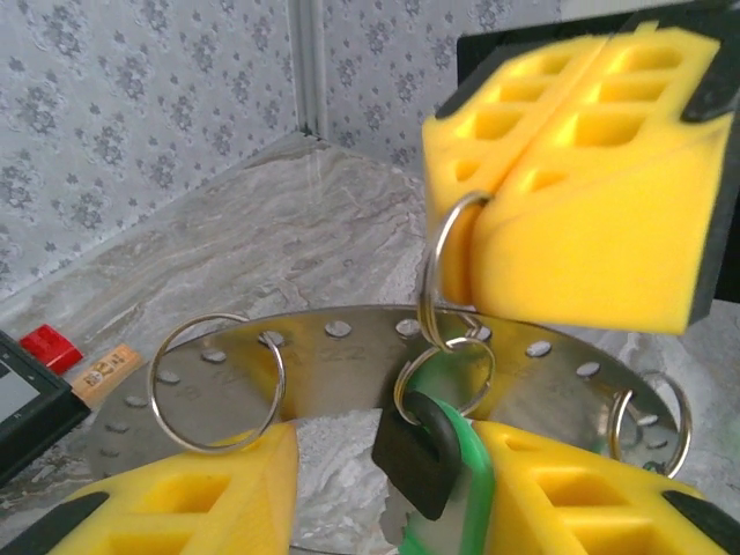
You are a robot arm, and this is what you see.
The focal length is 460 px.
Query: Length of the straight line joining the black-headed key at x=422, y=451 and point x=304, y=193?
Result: 62.2 centimetres
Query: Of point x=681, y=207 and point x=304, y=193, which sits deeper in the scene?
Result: Point x=304, y=193
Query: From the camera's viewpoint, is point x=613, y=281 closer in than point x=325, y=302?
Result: Yes
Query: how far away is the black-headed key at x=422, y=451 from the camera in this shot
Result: 8.1 centimetres
